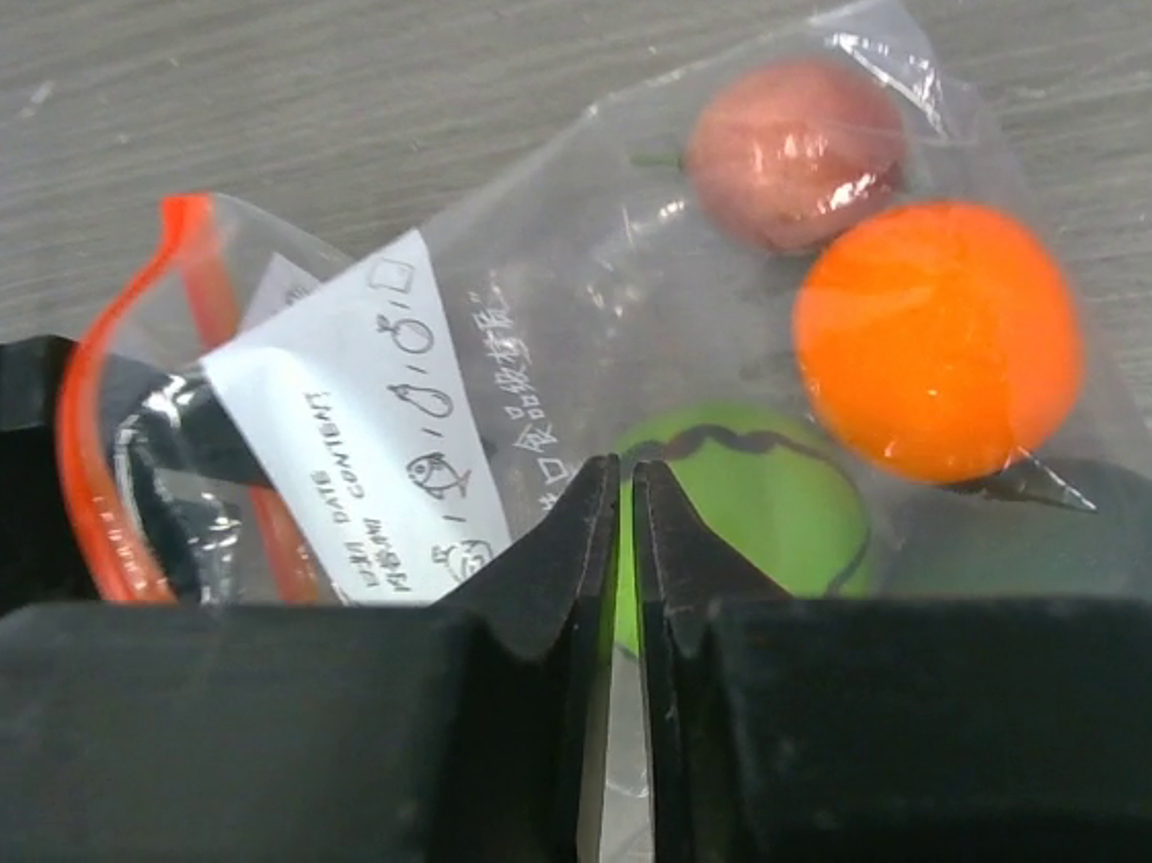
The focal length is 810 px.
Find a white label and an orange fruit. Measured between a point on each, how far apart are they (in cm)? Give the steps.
White label: pixel (343, 389), depth ~ 18.3 cm
Orange fruit: pixel (937, 327), depth ~ 20.3 cm
Offset in the image plane ~ 14.3 cm
Depth offset = 20.3 - 18.3 = 2.0 cm
Distance = sqrt(offset in the image plane**2 + depth offset**2) = sqrt(14.3**2 + 2.0**2) = 14.4 cm
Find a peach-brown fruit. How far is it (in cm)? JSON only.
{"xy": [795, 153], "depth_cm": 23.4}
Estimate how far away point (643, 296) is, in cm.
28.9
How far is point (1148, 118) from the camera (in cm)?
24.9
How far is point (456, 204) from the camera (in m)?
0.313
